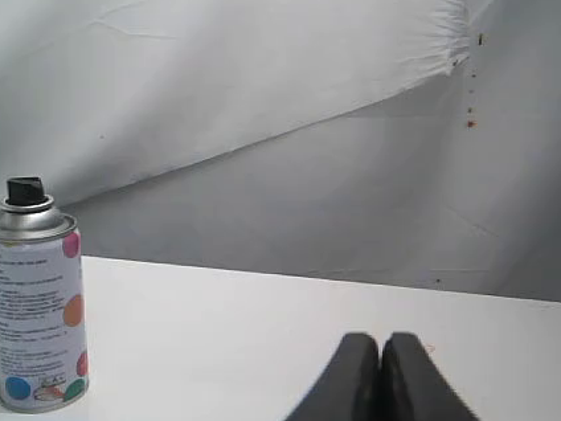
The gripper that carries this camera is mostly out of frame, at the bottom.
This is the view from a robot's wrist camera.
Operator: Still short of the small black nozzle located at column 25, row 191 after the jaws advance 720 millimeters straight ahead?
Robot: no
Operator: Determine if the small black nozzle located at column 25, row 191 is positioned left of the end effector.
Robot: yes
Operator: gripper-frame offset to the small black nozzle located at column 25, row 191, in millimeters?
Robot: left by 223 millimeters, then down by 51 millimeters, then forward by 313 millimeters
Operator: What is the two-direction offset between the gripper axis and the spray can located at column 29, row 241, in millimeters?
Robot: left by 217 millimeters, then down by 79 millimeters
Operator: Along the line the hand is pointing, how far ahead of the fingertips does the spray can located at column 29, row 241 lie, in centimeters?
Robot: around 29.5 centimeters
